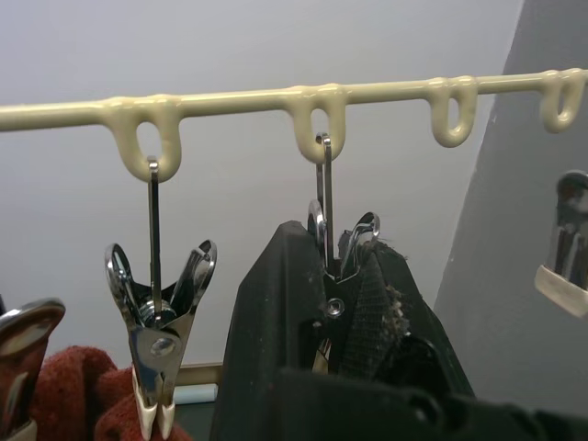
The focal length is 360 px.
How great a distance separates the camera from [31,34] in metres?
0.50

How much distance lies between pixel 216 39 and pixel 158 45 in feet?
0.28

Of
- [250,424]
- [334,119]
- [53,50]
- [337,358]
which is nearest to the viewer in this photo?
[250,424]

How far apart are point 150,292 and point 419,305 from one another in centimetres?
9.2

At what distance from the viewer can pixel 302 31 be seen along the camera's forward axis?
0.55 metres

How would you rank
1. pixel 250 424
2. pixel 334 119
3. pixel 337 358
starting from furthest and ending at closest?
pixel 334 119, pixel 337 358, pixel 250 424

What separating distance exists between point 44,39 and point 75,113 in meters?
0.56

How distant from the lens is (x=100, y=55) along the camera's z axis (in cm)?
52.6

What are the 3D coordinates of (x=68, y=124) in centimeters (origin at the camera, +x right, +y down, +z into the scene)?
(-6.2, -2.7, 9.8)

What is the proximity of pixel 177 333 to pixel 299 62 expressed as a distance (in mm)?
527

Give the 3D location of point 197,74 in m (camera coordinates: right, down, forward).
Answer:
(-0.147, -0.226, 0.552)

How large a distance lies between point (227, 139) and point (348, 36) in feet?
0.82

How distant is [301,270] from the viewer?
0.07 meters

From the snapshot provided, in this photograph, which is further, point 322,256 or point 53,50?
point 53,50

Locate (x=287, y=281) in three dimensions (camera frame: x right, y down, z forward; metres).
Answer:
(-0.001, 0.012, 0.070)

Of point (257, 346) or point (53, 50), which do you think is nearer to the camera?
point (257, 346)

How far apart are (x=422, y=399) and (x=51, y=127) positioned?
0.11 metres

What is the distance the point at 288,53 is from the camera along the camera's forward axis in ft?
1.82

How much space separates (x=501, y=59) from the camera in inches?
23.47

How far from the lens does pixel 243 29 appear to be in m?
0.54

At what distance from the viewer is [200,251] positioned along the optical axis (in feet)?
0.43

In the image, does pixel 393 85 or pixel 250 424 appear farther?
pixel 393 85

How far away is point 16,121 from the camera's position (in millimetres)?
92
